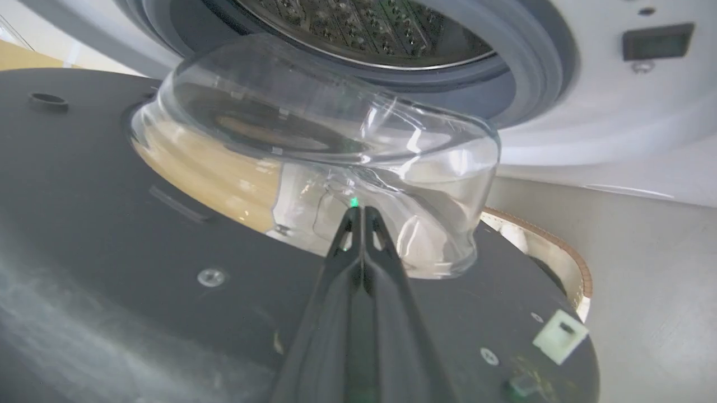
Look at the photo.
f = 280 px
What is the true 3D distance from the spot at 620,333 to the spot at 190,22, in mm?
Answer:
The spot at 190,22 lies at a distance from the spot at 620,333 of about 737 millimetres.
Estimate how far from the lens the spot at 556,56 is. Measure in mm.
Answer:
The spot at 556,56 lies at roughly 136 millimetres from the camera.
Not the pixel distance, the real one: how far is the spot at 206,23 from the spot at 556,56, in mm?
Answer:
The real-world distance between the spot at 206,23 and the spot at 556,56 is approximately 322 millimetres.
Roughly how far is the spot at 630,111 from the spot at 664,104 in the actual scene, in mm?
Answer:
Between the spot at 630,111 and the spot at 664,104, the distance is 20 millimetres.
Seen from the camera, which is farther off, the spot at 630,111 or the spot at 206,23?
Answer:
Given the spot at 630,111 and the spot at 206,23, the farther one from the lens is the spot at 206,23.
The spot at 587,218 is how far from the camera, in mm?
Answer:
The spot at 587,218 sits 483 millimetres from the camera.
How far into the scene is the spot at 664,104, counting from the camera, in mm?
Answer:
Seen from the camera, the spot at 664,104 lies at a depth of 148 millimetres.
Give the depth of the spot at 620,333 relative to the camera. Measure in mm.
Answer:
The depth of the spot at 620,333 is 434 millimetres.
